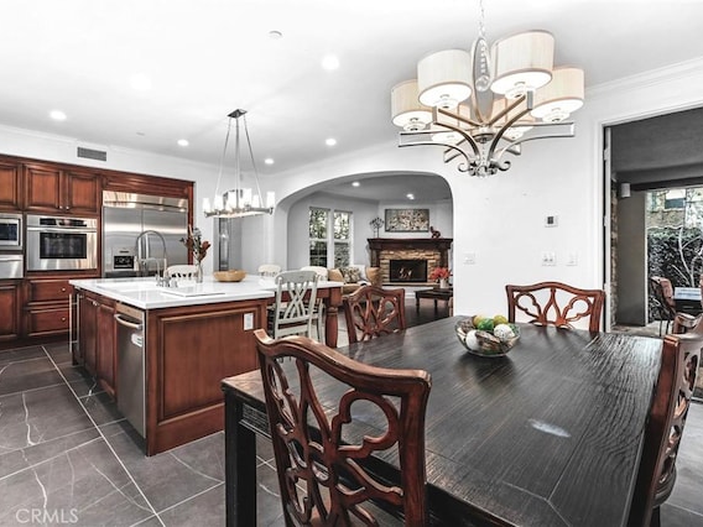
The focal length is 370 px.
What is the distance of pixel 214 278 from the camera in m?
3.90

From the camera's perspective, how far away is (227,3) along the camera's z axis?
2.12m

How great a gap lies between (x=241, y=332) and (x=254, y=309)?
176 mm

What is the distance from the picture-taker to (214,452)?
2.15m

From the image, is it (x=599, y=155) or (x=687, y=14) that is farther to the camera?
(x=599, y=155)

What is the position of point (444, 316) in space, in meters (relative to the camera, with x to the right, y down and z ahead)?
(1.71, 0.97, 6.95)

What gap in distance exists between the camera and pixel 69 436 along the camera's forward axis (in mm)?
2269

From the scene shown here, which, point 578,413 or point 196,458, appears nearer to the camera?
point 578,413

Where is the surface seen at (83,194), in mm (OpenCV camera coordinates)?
(-3530, -904, 4709)

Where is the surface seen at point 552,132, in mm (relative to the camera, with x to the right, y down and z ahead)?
(1974, -1287, 3752)

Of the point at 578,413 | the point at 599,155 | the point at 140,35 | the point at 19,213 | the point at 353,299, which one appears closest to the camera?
the point at 578,413

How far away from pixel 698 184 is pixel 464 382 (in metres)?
6.73

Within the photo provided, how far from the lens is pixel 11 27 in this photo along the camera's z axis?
2.28 meters

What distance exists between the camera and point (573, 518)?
2.03 ft

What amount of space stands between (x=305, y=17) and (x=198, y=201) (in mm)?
4226

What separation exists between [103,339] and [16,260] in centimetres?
256

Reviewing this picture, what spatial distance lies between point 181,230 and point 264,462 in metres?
4.39

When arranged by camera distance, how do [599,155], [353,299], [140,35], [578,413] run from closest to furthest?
[578,413]
[353,299]
[140,35]
[599,155]

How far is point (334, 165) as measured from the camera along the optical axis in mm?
5642

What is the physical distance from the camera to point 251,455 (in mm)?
1230

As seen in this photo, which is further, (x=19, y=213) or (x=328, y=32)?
(x=19, y=213)

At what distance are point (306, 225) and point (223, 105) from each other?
516 cm

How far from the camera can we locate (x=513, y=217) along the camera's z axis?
12.5ft
